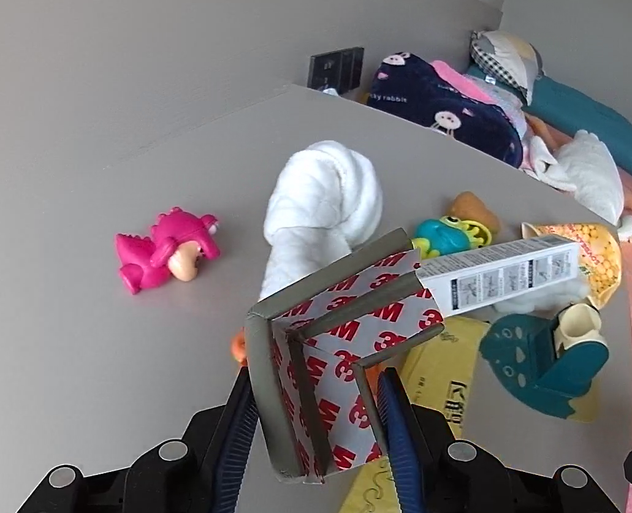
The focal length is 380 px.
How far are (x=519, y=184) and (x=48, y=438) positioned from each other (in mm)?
480

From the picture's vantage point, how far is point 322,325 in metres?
0.11

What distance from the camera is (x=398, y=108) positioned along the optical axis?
0.63 m

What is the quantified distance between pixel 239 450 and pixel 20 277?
235 mm

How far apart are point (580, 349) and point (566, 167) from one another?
102.4 centimetres

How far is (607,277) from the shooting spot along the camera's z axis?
10.35 inches

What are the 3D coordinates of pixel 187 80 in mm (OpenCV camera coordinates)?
(-136, -190, 358)

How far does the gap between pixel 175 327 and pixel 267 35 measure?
0.39 meters

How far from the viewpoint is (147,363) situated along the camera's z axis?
0.603ft

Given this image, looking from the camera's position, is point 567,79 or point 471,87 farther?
point 567,79

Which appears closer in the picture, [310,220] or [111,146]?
[310,220]

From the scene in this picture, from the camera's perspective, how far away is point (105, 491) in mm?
62

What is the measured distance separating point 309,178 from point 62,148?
0.23m

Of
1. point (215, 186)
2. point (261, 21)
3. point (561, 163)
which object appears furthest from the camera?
point (561, 163)

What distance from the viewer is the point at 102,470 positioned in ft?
0.45

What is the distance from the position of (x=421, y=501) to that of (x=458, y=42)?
5.414 feet

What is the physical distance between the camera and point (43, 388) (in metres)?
0.16

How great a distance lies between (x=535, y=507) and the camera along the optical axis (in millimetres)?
56

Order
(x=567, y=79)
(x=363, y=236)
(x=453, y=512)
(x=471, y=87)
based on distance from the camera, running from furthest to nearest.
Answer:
(x=567, y=79), (x=471, y=87), (x=363, y=236), (x=453, y=512)

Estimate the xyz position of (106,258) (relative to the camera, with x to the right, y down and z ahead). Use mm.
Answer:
(-145, -2, 235)

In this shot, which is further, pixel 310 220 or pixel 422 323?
pixel 310 220

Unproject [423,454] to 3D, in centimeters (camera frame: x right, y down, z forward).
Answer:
(2.3, 4.3, 7.2)

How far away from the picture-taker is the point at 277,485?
147mm
